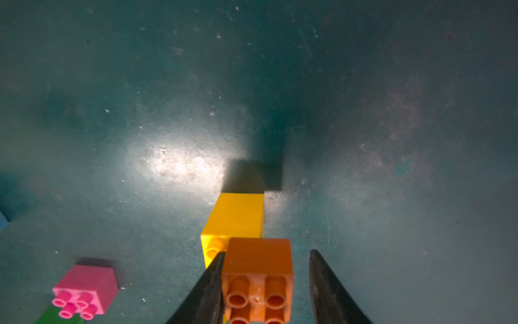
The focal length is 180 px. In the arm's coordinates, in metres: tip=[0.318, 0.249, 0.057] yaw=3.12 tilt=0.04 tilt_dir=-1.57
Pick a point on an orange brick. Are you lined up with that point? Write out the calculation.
Orange brick: pixel (257, 260)
Spot straight below the gripper: (262, 263)
Error right in the image ≈ -0.002 m
Error up in the image ≈ 0.018 m
Image right, in the arm's axes = (cos(yaw), sin(yaw)) = (cos(3.12), sin(3.12)) = (-1.000, 0.022)
Image up, in the arm's axes = (-sin(yaw), cos(yaw)) = (-0.022, -1.000)
Move = error right × image right + error up × image up = -0.002 × (-1.000, 0.022) + 0.018 × (-0.022, -1.000) = (0.002, -0.018) m
Target = tip + move = (0.318, 0.249) + (0.002, -0.018) = (0.320, 0.231) m
Length of the move = √(0.002² + (-0.018)²) = 0.018 m
Lined up (within 0.02 m)? 0.018 < 0.02, so yes
